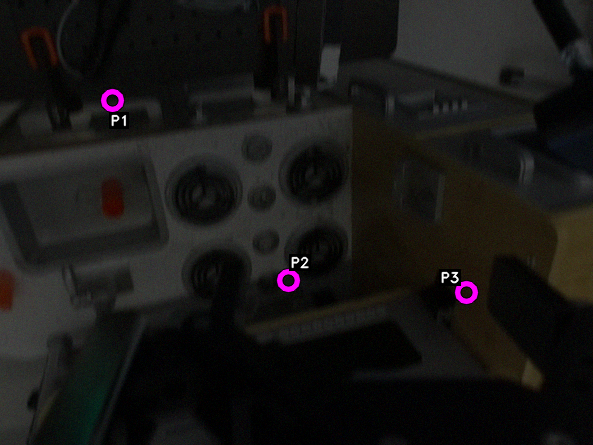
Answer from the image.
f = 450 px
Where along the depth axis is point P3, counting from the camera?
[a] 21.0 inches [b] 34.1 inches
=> a
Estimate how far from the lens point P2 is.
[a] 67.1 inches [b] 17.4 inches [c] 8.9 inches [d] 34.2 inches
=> d
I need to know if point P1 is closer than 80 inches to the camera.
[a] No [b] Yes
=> b
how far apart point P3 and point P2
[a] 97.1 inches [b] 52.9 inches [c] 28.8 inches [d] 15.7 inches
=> d
